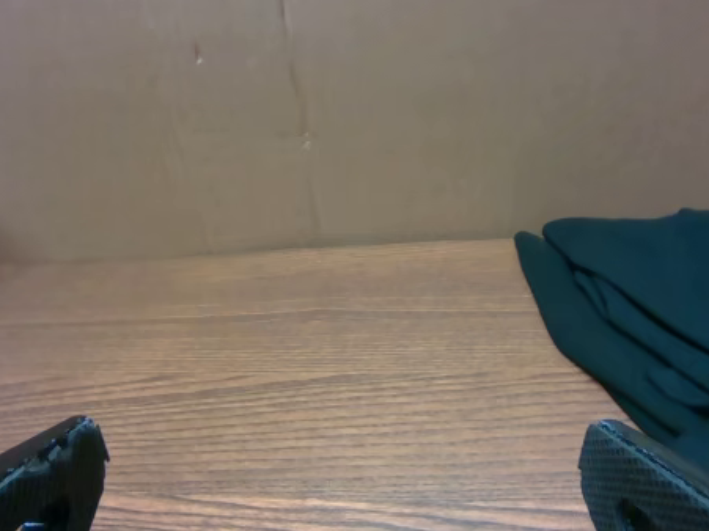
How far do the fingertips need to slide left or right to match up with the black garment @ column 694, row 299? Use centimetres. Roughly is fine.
right by 29 cm

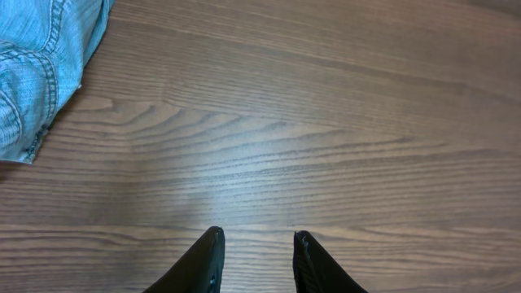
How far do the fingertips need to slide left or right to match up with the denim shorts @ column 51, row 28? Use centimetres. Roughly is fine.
left by 17 cm

